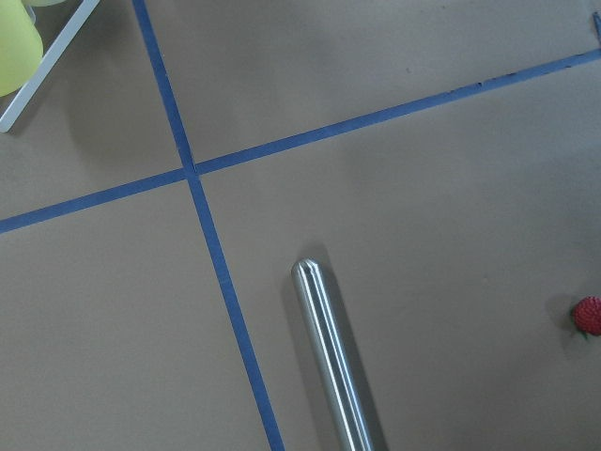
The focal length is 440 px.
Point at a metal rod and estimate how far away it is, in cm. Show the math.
Pixel: (307, 276)
Opposite edges: (317, 360), (345, 352)
Size in the image = √((345 − 317)² + (360 − 352)²) = 29 px
Physical size ≈ 2.2 cm
Distance = focal length × physical size / size in the image = 440 × 2.2 / 29 = 33.4 cm
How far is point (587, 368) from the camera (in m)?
0.367
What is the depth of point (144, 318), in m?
0.336
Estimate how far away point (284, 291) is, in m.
0.350
